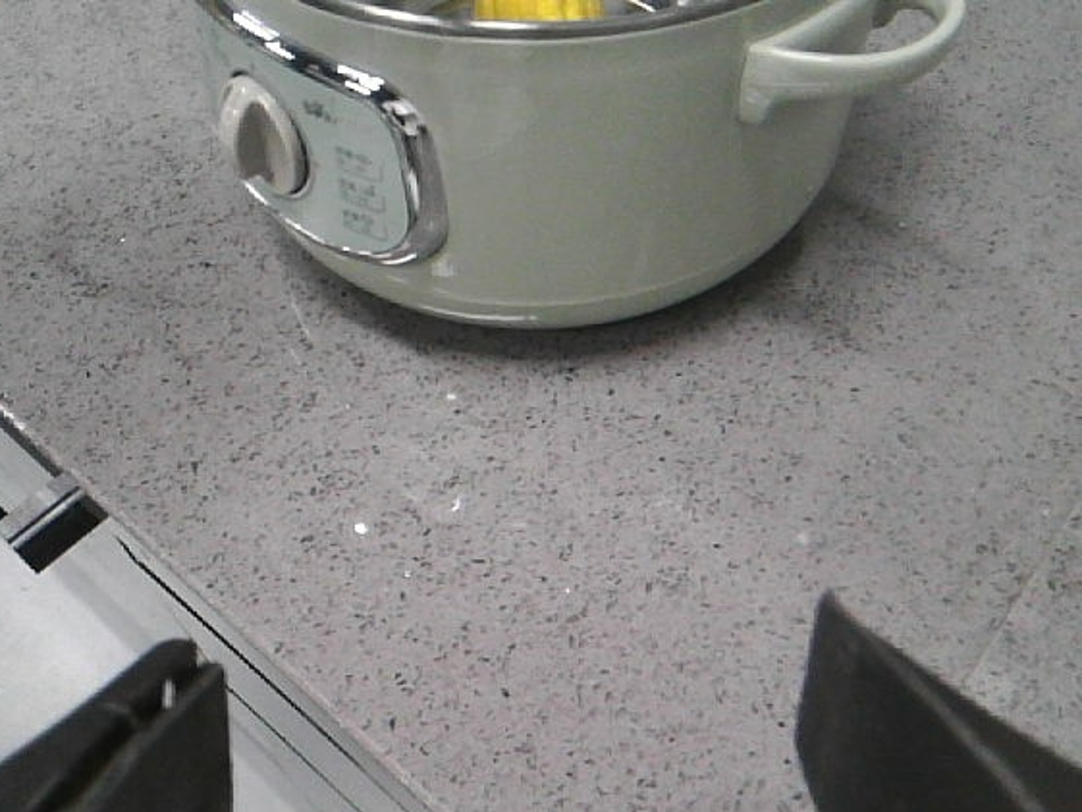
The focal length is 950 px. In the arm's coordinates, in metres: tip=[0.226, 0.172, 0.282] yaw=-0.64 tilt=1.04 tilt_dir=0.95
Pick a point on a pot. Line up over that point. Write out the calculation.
Pot: at (488, 172)
Spot straight below the gripper: below the picture
Gap right in the picture ≈ -0.005 m
Gap up in the picture ≈ 0.191 m
Picture right, in the arm's axes = (cos(yaw), sin(yaw)) = (cos(-0.64), sin(-0.64)) = (0.802, -0.597)
Picture up, in the arm's axes = (-sin(yaw), cos(yaw)) = (0.597, 0.802)
Move = gap right * picture right + gap up * picture up = -0.005 * (0.802, -0.597) + 0.191 * (0.597, 0.802) = (0.110, 0.156) m
Target = tip + move = (0.226, 0.172) + (0.110, 0.156) = (0.336, 0.328) m
Distance to move = sqrt(0.110^2 + 0.156^2) = 0.191 m
Lined up before moving (within 0.02 m)? 0.191 >= 0.02, so no
